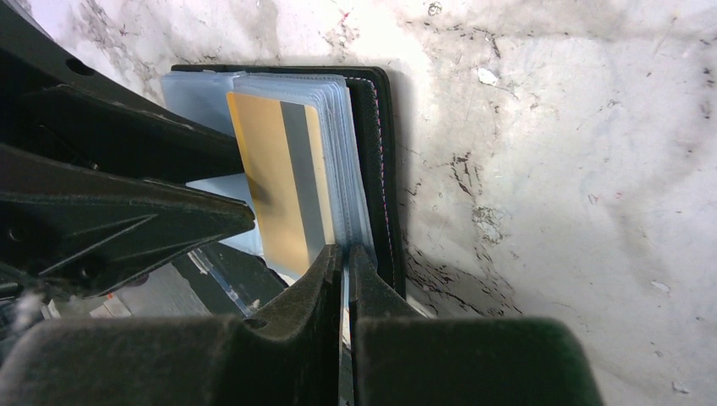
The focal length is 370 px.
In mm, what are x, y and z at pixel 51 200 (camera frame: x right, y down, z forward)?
(-100, -2, 117)

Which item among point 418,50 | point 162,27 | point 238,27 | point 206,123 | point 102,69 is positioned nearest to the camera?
point 418,50

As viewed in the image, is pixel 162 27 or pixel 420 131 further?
pixel 162 27

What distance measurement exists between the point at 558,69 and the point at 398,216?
70 millimetres

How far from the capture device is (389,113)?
11.5 cm

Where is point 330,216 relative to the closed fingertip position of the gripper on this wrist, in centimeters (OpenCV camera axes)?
(-0.6, -1.5, -1.0)

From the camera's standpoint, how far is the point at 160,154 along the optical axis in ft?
0.542

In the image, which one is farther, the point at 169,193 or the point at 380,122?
the point at 169,193

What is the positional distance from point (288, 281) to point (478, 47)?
0.162 meters

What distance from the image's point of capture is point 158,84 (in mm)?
237

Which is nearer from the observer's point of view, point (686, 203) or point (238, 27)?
point (686, 203)

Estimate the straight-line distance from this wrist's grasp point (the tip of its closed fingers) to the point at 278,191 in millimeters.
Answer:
39

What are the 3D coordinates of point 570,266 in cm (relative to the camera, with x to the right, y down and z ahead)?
(5.7, 1.7, 9.8)

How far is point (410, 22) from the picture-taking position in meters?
0.105

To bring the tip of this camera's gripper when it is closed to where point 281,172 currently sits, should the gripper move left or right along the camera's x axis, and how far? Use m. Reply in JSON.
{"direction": "left", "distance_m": 0.026}

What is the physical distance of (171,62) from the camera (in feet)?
0.701

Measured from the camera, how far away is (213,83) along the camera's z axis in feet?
0.540

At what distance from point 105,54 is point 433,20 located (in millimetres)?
298

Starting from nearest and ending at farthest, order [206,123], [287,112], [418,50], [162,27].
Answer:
[418,50]
[287,112]
[206,123]
[162,27]

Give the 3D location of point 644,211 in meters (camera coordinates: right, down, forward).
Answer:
(0.065, 0.001, 0.082)

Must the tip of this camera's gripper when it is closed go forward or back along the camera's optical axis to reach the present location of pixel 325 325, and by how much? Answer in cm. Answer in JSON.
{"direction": "back", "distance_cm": 6.0}

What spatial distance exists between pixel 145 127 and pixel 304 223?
3.11 inches

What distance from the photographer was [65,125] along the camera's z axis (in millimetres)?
150

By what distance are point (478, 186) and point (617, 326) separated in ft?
0.169

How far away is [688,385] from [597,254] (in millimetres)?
38

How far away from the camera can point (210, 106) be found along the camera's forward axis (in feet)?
0.573

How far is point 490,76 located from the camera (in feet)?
0.311
